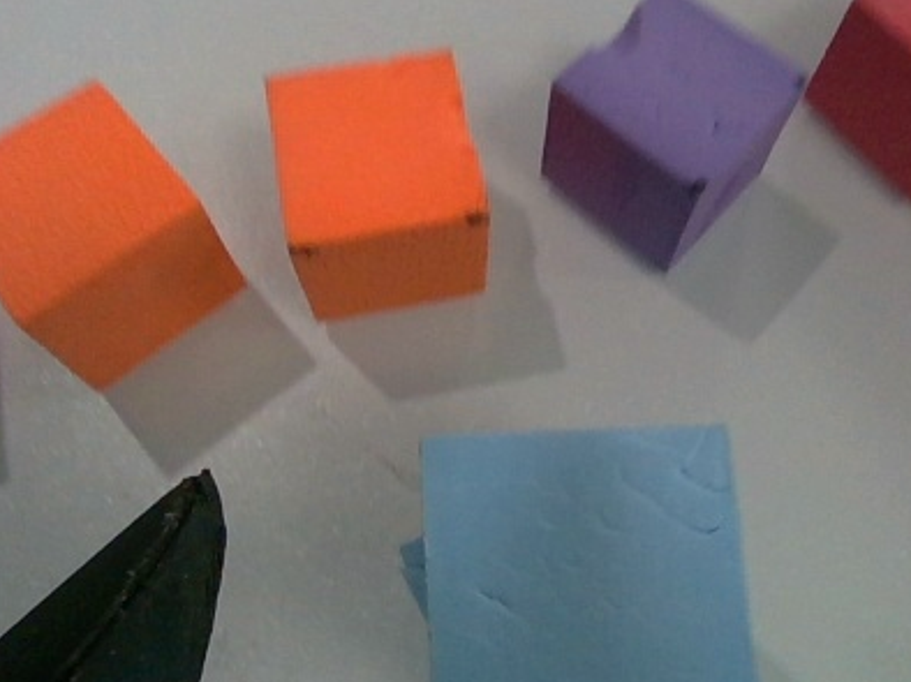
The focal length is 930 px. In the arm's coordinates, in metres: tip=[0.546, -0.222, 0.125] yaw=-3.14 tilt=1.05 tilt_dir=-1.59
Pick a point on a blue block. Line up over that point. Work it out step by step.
Blue block: pixel (588, 613)
Where the gripper would land: (517, 592)
Offset right in the picture ≈ 0.013 m
Offset up in the picture ≈ -0.004 m
Picture right, in the arm's axes = (cos(yaw), sin(yaw)) = (cos(-3.14), sin(-3.14)) = (-1.000, -0.002)
Picture up, in the arm's axes = (-sin(yaw), cos(yaw)) = (0.002, -1.000)
Move = offset right · picture right + offset up · picture up = 0.013 · (-1.000, -0.002) + (-0.004) · (0.002, -1.000) = (-0.013, 0.004) m
Goal = tip + move = (0.546, -0.222) + (-0.013, 0.004) = (0.533, -0.218) m
Distance to move = √((-0.013)² + 0.004²) = 0.014 m
Lined up to begin with (within 0.02 m)? 0.014 < 0.02, so yes
